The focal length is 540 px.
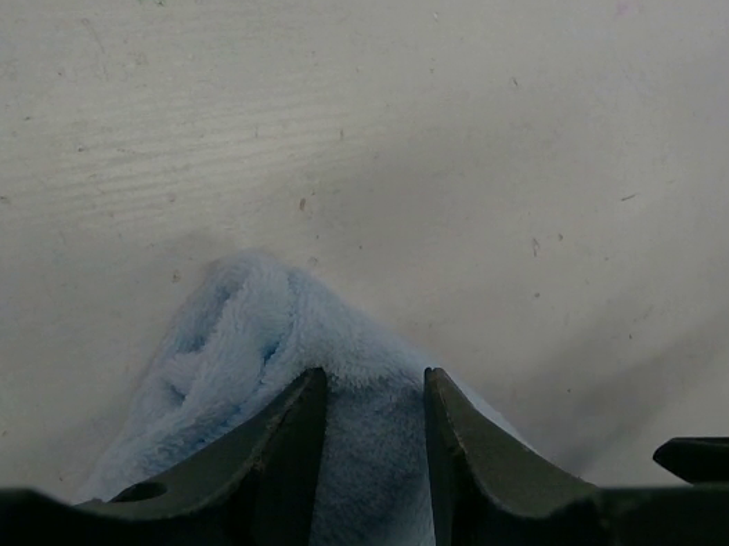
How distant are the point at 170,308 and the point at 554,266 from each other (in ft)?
0.50

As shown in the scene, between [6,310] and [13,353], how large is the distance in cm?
1.1

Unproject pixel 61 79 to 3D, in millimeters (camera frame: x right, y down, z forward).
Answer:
(-77, -49, 144)

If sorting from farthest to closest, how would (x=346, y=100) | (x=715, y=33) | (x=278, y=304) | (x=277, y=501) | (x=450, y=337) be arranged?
(x=715, y=33) > (x=450, y=337) > (x=346, y=100) > (x=278, y=304) > (x=277, y=501)

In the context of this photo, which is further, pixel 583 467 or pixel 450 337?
pixel 583 467

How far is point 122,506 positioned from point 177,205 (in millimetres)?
107

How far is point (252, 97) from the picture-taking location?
16.6 cm

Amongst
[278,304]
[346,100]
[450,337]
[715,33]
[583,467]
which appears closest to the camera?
[278,304]

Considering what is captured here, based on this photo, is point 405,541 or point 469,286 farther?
point 469,286

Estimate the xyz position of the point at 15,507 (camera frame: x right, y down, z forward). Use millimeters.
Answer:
(-22, 15, 34)

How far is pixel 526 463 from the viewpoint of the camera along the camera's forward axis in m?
0.08

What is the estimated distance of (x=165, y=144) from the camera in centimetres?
15.6

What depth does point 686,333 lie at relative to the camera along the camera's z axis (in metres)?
0.27

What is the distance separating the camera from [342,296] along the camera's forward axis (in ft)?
0.59

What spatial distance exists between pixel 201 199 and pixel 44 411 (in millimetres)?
70

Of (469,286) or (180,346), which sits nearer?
(180,346)

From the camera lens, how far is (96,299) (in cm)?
14.9

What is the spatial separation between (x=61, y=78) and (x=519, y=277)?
0.17 metres

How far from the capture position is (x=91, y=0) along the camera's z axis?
0.480ft

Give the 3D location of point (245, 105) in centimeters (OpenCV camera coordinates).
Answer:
(-3.5, -5.0, 16.5)

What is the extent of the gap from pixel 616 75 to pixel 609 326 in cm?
11.4

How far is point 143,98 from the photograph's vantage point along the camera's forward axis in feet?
0.50

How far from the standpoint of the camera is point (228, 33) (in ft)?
0.53
